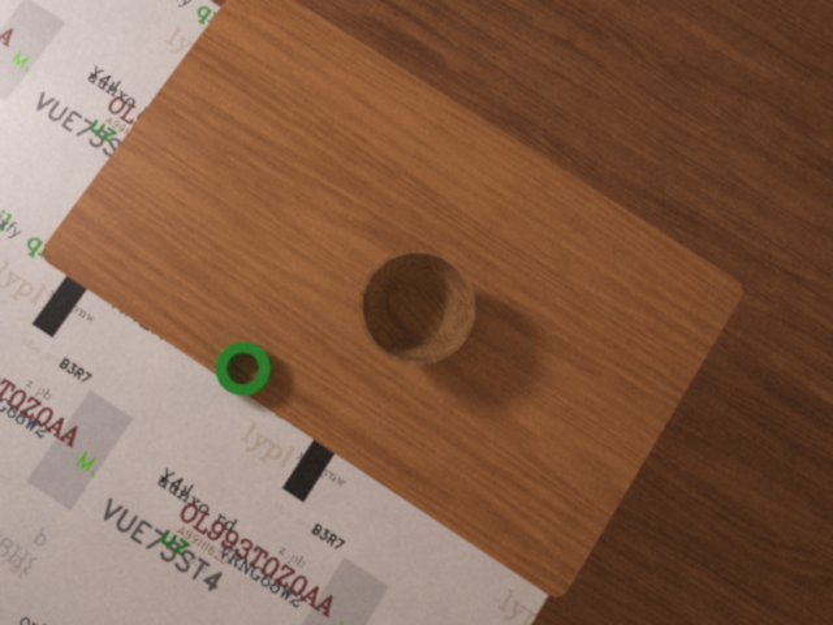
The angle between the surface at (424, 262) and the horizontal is 69°.
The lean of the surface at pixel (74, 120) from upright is 90°.
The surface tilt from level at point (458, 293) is 66°.
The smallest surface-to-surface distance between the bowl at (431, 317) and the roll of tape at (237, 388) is 10.5 centimeters.
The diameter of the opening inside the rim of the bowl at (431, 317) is 10.5 centimeters.
